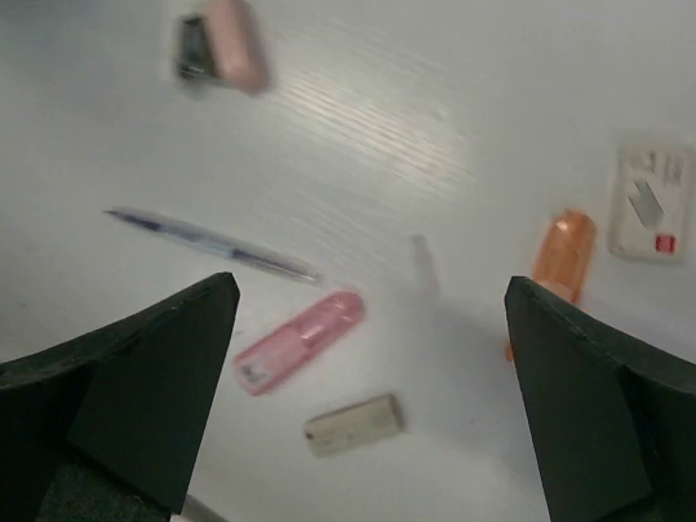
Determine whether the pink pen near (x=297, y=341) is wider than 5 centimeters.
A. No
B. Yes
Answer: A
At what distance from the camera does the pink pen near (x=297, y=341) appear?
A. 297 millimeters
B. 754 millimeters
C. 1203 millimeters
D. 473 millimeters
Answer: A
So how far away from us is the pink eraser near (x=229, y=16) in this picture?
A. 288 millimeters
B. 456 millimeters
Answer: A
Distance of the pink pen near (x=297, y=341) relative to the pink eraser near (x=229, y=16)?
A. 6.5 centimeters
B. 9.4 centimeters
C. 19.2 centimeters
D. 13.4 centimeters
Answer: C
